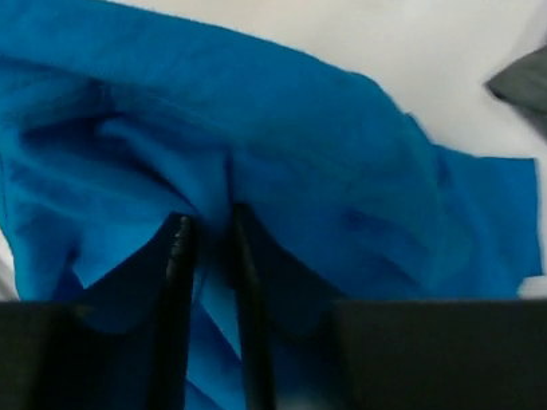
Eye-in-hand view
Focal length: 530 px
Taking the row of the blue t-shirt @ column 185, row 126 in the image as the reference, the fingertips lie below it.
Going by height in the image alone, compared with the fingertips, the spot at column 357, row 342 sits lower.
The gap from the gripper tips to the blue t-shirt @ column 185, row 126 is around 0.036 meters.
